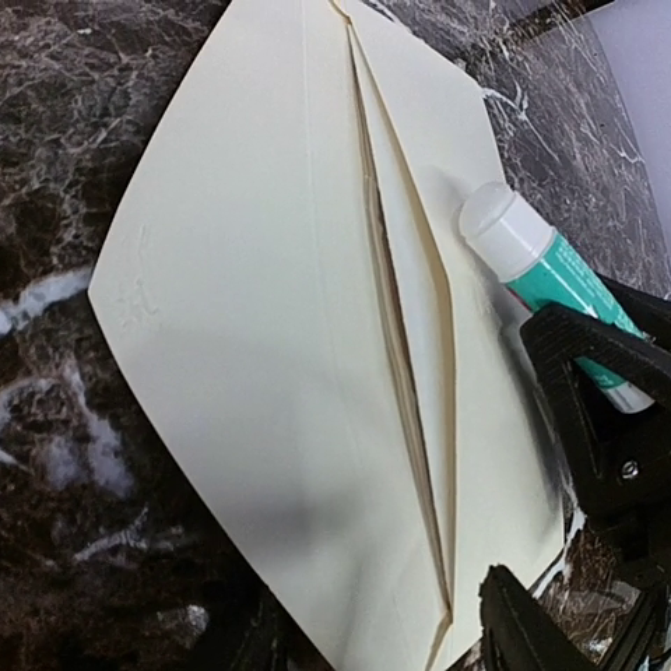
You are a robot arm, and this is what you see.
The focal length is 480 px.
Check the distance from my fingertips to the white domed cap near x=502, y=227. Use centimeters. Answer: approximately 9.7cm
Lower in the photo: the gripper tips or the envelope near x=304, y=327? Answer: the gripper tips
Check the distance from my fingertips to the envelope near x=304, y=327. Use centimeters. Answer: approximately 6.4cm
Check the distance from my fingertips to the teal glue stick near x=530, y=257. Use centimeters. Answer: approximately 9.3cm
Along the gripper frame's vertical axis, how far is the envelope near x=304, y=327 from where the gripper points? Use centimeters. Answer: up by 4.2cm
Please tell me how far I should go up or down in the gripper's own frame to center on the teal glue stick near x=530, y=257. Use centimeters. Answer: up by 5.5cm
